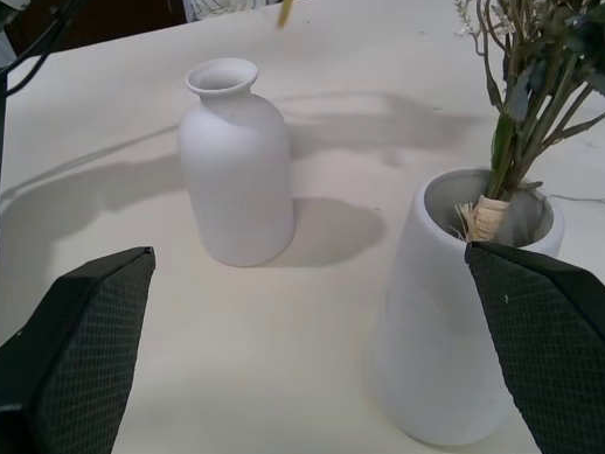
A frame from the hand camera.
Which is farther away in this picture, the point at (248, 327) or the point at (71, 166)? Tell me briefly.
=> The point at (71, 166), I'd say.
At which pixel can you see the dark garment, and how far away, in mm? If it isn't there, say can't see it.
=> can't see it
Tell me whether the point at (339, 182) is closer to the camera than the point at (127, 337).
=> No
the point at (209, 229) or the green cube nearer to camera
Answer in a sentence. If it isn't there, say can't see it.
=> can't see it
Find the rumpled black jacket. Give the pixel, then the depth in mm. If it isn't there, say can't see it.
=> can't see it
